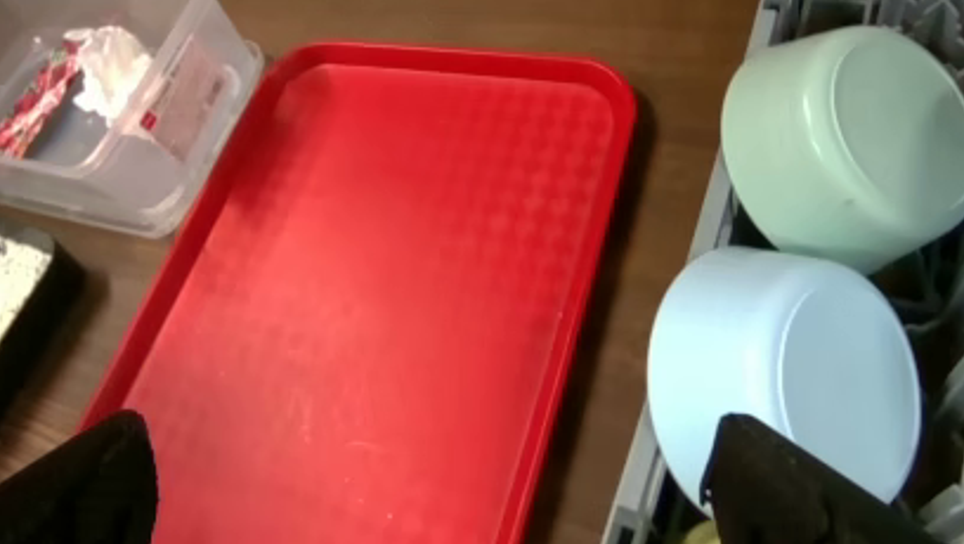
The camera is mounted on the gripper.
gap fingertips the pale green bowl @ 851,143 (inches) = 11.2
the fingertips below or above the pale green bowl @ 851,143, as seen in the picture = below
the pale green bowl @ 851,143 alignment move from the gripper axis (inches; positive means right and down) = 6.8, 2.0
